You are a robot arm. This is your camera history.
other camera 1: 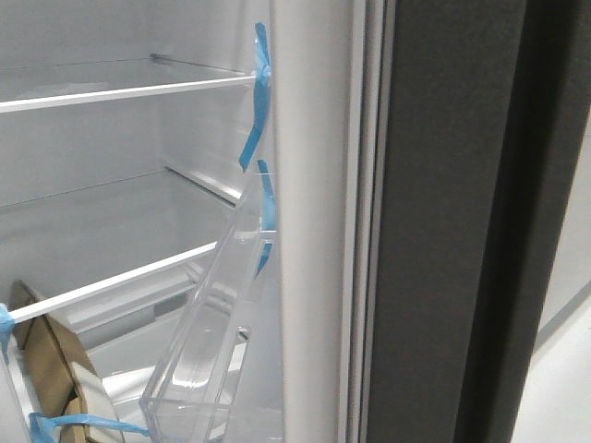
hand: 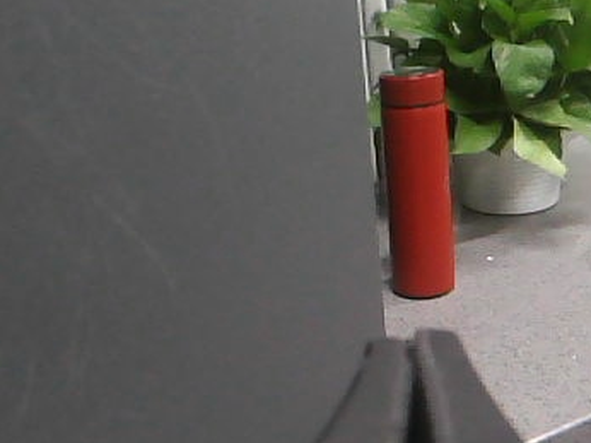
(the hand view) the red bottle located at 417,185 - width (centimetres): 6.1
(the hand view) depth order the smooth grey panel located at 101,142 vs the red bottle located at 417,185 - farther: red bottle
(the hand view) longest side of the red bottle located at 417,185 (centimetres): 22.7
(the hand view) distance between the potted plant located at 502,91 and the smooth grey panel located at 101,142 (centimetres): 66.3
